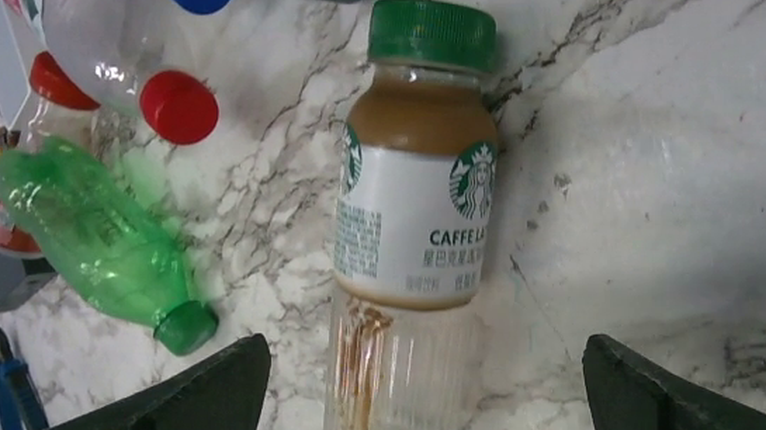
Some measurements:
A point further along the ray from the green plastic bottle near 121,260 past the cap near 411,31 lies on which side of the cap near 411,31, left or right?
right
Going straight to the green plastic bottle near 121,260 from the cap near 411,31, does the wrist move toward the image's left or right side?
left
